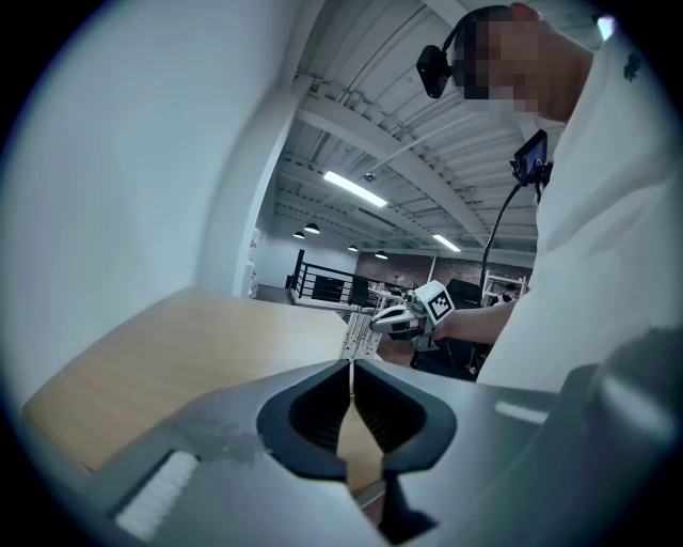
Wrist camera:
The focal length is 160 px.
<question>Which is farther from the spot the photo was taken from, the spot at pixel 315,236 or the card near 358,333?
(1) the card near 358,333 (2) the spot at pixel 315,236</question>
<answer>(2)</answer>
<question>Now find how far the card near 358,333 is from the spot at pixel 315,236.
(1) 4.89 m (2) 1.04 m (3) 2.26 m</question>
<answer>(1)</answer>
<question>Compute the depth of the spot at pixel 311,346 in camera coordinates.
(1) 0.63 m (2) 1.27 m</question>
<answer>(1)</answer>
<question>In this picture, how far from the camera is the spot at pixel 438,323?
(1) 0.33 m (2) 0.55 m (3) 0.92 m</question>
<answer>(1)</answer>
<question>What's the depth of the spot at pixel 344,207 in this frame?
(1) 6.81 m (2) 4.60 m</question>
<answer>(2)</answer>
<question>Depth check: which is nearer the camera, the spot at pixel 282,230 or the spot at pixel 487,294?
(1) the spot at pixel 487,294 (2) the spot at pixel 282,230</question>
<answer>(1)</answer>
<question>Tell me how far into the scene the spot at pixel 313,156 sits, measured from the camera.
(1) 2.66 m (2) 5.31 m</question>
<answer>(1)</answer>
